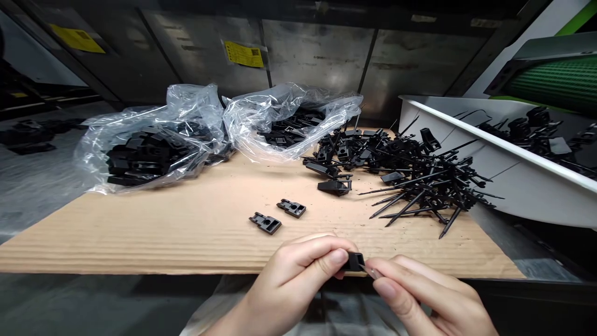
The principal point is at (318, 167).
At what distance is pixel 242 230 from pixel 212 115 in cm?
28.1

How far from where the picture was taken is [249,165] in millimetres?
281

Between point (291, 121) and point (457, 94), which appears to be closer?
point (291, 121)

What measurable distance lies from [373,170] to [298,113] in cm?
28.6

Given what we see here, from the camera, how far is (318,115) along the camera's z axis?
40.5 centimetres

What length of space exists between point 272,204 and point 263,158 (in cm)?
9.7

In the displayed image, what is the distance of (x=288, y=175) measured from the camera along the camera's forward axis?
0.869ft

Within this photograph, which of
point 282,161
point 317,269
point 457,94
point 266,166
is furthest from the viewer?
point 457,94

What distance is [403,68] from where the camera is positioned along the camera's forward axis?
15.46 inches

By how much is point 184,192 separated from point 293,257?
217 millimetres

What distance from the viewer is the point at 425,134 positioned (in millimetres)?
257

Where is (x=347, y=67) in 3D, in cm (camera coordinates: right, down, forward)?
(7.7, -35.8, 39.9)

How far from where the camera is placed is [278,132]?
36.0 cm

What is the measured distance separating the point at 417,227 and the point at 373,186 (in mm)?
93

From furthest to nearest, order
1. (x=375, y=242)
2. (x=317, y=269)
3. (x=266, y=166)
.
(x=266, y=166)
(x=375, y=242)
(x=317, y=269)

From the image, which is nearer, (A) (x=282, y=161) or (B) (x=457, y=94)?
(A) (x=282, y=161)

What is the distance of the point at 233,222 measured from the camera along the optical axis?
18.8 centimetres

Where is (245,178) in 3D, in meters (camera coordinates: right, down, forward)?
(-0.125, 0.023, 0.252)

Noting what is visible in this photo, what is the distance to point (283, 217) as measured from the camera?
0.197 meters

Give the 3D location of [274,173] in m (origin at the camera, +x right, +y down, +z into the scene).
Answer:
(-0.080, 0.015, 0.265)

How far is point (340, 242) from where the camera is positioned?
0.123 metres

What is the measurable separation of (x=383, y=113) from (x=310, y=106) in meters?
0.286

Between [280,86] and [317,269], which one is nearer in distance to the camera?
[317,269]
